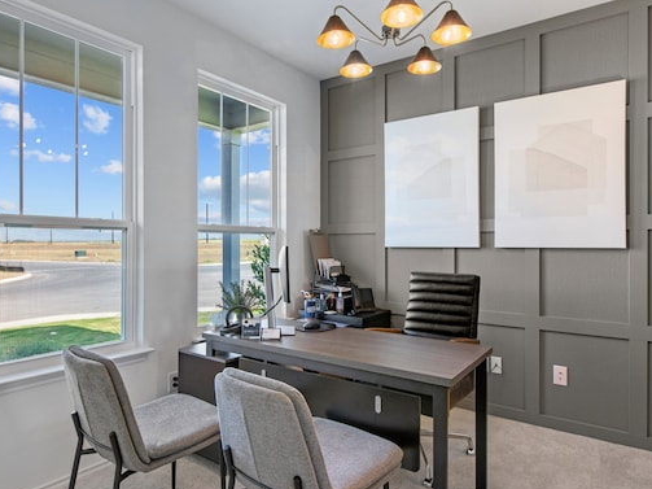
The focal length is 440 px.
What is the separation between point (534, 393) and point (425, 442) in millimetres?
917

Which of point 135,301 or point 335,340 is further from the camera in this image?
point 135,301

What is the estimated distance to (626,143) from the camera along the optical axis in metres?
2.78

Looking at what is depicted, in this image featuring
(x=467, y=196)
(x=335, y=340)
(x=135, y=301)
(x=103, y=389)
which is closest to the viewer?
(x=103, y=389)

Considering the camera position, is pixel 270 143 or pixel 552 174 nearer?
pixel 552 174

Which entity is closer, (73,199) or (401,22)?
(401,22)

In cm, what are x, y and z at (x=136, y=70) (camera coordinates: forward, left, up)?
(280, 119, 109)

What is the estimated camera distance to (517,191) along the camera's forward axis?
10.3 feet

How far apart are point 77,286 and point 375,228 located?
2.36 meters

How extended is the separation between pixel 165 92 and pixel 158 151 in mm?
392

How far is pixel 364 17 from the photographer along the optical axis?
10.1 ft

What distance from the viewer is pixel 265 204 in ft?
12.5

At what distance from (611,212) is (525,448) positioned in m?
1.61

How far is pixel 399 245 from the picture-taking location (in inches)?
148

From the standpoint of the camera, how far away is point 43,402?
234 centimetres

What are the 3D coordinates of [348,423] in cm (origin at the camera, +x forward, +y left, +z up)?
(205, -10, -83)

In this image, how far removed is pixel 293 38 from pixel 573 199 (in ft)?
7.76

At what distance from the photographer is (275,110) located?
153 inches

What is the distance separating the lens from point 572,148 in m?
2.93

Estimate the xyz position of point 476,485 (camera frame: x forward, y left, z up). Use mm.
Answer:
(2263, -775, -1241)

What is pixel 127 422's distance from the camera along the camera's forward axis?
1.71 meters

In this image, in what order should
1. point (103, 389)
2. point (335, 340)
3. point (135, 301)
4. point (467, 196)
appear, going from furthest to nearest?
point (467, 196)
point (135, 301)
point (335, 340)
point (103, 389)

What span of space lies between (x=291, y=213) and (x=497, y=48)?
2109 mm
